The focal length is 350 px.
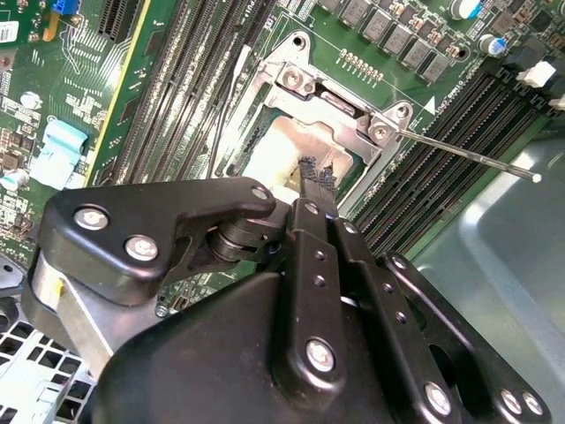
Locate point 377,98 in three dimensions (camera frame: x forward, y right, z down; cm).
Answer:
(15.6, 4.3, -5.0)

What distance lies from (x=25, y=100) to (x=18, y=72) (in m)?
0.012

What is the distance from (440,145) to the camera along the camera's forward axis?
0.429 ft

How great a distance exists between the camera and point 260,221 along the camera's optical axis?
111mm

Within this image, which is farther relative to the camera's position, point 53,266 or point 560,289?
point 560,289

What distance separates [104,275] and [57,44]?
131 millimetres

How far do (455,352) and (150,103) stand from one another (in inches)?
5.88

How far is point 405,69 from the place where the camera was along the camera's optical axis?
0.150 m

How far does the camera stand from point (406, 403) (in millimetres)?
64

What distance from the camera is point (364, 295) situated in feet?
0.302

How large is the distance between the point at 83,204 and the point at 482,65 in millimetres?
160

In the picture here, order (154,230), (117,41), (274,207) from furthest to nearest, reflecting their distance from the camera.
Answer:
(117,41) → (274,207) → (154,230)

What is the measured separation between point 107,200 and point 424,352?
7.7cm

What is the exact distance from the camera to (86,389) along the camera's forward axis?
0.766 ft

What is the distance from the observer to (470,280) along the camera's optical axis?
0.165 meters

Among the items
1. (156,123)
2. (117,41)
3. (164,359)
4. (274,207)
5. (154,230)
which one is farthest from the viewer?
(156,123)

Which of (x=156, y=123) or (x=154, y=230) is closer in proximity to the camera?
(x=154, y=230)

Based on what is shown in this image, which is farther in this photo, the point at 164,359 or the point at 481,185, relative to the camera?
the point at 481,185

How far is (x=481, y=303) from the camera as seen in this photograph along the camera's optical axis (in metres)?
0.154

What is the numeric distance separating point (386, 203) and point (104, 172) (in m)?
0.138

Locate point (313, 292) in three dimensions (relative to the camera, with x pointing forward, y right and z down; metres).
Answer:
(0.078, 0.007, 0.018)

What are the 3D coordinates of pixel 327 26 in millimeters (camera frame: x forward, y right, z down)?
(141, 19, -75)

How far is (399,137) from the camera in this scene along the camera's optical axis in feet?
0.533
